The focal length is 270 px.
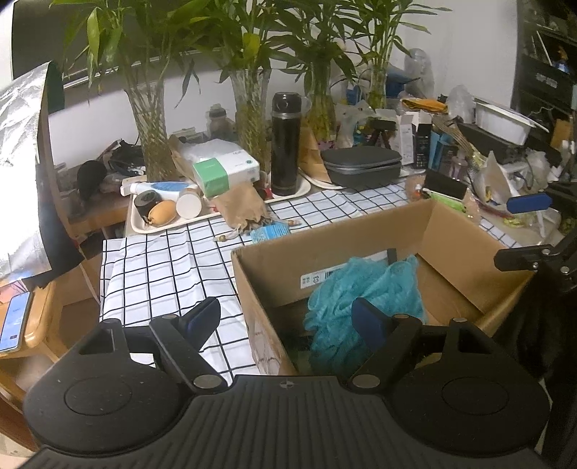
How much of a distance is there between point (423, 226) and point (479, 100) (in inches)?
28.26

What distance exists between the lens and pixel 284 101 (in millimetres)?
502

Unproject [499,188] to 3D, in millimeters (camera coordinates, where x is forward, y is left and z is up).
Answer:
(558, -589, 144)

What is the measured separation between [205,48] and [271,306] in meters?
0.59

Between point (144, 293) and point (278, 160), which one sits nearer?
point (144, 293)

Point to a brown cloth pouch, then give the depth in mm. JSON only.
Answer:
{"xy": [242, 209], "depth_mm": 538}

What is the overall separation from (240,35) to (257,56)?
0.266 feet

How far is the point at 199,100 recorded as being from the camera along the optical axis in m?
0.99

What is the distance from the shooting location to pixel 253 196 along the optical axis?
557mm

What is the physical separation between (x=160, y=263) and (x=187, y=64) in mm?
486

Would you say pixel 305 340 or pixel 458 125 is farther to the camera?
pixel 458 125

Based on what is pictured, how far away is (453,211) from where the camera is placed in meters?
0.28

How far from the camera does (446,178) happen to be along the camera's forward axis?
622 millimetres

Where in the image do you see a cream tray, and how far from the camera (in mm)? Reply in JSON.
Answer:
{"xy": [142, 226], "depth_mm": 515}

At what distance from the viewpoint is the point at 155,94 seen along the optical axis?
50.5 centimetres

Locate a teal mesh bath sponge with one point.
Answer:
(364, 289)

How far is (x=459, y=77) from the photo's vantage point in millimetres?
1042

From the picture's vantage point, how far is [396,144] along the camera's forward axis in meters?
0.75

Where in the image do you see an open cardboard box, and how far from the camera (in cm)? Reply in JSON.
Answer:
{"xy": [274, 253], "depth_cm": 23.8}

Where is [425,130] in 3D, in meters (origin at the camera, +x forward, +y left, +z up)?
(0.692, -0.426, 0.338)

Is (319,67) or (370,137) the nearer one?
(319,67)
